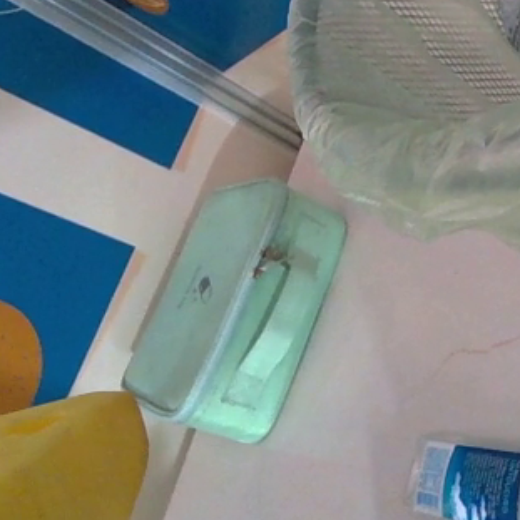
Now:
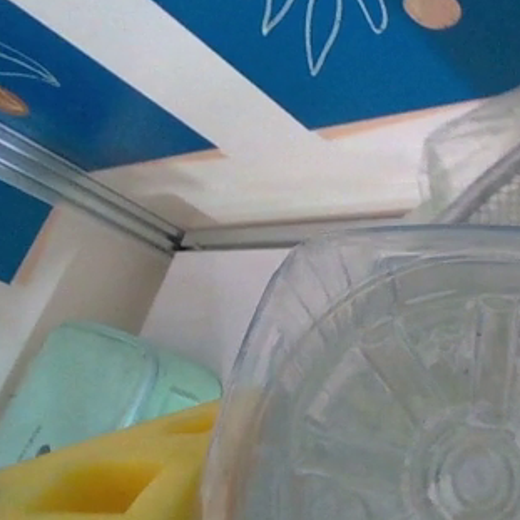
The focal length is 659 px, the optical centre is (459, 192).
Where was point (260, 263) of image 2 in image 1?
hidden
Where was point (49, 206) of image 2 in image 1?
[196, 106]
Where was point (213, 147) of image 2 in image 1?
hidden
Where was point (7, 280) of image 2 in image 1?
[168, 166]
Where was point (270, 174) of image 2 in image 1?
hidden
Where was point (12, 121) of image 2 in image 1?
[159, 23]
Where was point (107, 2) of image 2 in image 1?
out of view
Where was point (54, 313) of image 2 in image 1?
[208, 197]
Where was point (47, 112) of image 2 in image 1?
[183, 3]
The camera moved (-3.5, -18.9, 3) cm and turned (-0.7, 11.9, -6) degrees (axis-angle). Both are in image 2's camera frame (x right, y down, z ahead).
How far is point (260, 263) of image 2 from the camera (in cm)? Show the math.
Same point in image 1: hidden, so can't triangulate
Estimated depth ≈ 71.4 cm
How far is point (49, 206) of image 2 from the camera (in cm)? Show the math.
Same point in image 1: (196, 106)
Lens distortion: too large to triangulate
Estimated depth ≈ 75.9 cm
